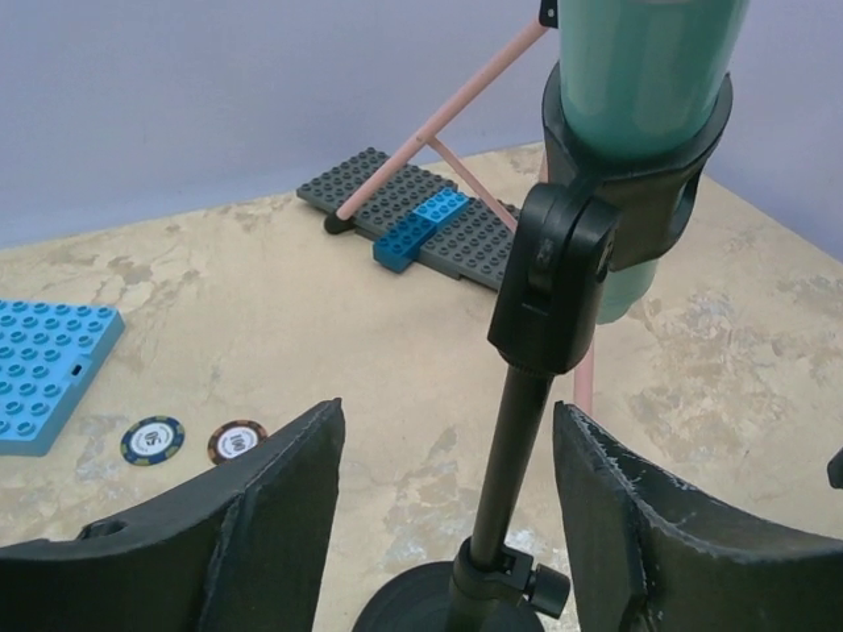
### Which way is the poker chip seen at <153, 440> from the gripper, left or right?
Left

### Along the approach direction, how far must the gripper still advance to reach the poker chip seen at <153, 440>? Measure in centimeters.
About 11.9 cm

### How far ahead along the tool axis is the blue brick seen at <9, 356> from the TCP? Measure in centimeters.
About 17.4 cm

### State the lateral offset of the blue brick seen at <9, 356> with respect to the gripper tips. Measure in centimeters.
Left by 33.4 cm

